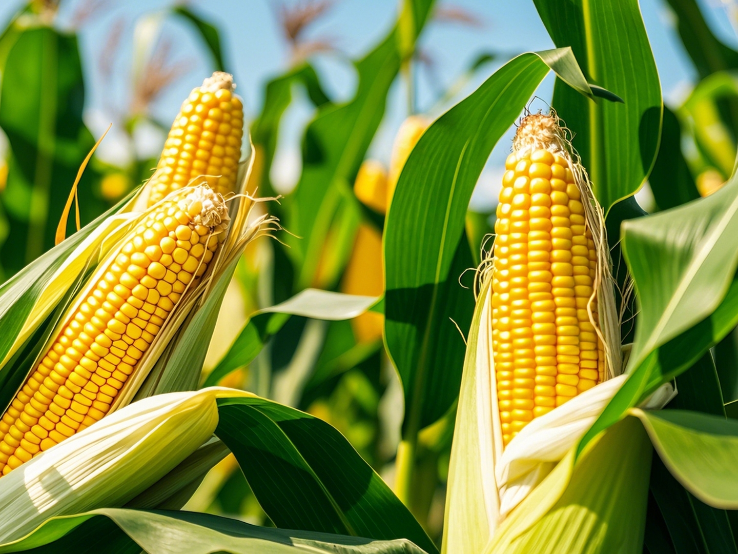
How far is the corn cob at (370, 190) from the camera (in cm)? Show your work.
Edges: (371, 160), (370, 208)
Physical size ≈ 4.8 cm
Size in the image = √((371 - 370)² + (208 - 160)²) = 48 px
Focal length ≈ 2120 px
Distance from the camera = focal length × physical size / size in the image = 2120 × 4.8 / 48 = 212.0 cm
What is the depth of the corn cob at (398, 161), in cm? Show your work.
Edges: (429, 119), (386, 206)
Physical size ≈ 6.8 cm
Size in the image = √((429 - 386)² + (206 - 119)²) = 97 px
Distance from the camera = focal length × physical size / size in the image = 2120 × 6.8 / 97 = 148.6 cm
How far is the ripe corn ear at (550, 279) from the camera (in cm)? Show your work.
Edges: (525, 116), (564, 404)
Physical size ≈ 12.2 cm
Size in the image = √((564 - 525)² + (404 - 116)²) = 291 px
Distance from the camera = focal length × physical size / size in the image = 2120 × 12.2 / 291 = 88.9 cm
